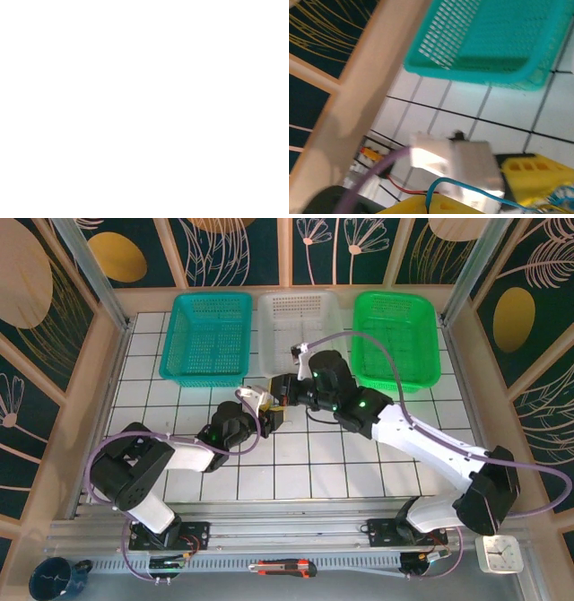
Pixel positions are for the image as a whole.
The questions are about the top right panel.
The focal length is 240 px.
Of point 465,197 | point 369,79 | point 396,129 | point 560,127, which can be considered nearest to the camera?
point 465,197

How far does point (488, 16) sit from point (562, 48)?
0.185 m

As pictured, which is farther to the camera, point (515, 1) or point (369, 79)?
point (369, 79)

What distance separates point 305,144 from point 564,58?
0.600 metres

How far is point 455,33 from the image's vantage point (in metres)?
0.510

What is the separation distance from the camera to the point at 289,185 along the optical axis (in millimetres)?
596

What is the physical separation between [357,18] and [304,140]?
1.150 feet

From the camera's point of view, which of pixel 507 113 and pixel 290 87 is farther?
pixel 290 87

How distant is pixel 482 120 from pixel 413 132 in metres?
0.166

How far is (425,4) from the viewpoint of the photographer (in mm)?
779

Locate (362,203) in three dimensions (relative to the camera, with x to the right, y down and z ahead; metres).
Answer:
(-0.048, 0.067, 0.162)

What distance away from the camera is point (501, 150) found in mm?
374

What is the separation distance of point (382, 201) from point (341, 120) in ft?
0.894

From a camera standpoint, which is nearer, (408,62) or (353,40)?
(408,62)

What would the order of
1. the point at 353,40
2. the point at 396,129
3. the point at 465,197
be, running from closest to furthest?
1. the point at 465,197
2. the point at 396,129
3. the point at 353,40

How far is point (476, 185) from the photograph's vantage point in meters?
0.137

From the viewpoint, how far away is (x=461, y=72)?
35.0 cm

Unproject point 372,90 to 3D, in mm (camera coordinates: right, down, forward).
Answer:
(-173, -46, 709)

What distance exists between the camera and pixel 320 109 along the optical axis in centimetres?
61.9

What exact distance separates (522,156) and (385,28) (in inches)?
23.47

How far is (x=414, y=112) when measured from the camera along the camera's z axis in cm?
55.0

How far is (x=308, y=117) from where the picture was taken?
603 millimetres

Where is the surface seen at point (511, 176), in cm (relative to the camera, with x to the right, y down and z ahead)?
(6.6, 5.8, 20.0)
